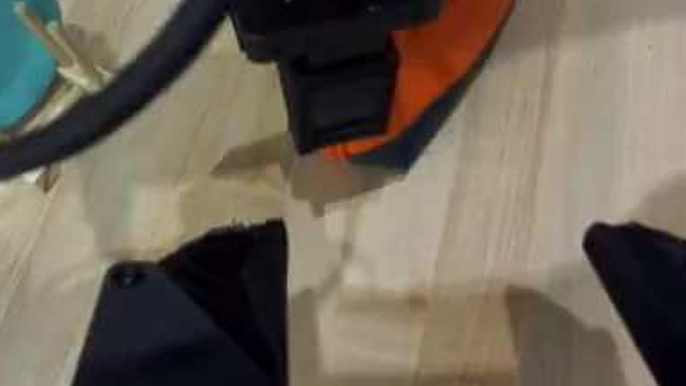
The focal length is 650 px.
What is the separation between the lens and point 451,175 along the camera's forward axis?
1.219ft

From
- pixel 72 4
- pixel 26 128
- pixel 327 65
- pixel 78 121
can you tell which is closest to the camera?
pixel 78 121

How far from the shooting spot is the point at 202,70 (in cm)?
40.9

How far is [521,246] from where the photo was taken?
35.3 cm

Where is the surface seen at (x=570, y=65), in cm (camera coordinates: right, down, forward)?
(13.1, -7.4, 39.3)

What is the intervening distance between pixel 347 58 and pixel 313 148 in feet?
0.176

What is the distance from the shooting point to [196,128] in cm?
39.3

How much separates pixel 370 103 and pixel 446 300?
0.138 metres

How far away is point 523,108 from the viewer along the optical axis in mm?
384

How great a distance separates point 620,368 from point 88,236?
29.0 cm

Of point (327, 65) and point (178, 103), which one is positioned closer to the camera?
point (327, 65)

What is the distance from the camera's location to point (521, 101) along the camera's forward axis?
386mm

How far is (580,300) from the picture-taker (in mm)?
341

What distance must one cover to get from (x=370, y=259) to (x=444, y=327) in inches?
2.04

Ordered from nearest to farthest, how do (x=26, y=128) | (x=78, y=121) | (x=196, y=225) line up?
(x=78, y=121) < (x=196, y=225) < (x=26, y=128)

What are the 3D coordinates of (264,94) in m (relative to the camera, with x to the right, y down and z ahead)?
(-0.048, -0.061, 0.399)

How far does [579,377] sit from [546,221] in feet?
0.263

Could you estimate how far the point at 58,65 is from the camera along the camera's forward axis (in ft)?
1.309

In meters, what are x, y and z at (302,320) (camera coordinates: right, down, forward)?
(-0.022, 0.067, 0.345)

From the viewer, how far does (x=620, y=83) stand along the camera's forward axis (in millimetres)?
386

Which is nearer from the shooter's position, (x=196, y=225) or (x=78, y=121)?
(x=78, y=121)

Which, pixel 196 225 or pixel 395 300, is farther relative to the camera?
pixel 196 225

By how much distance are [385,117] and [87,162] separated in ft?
0.708
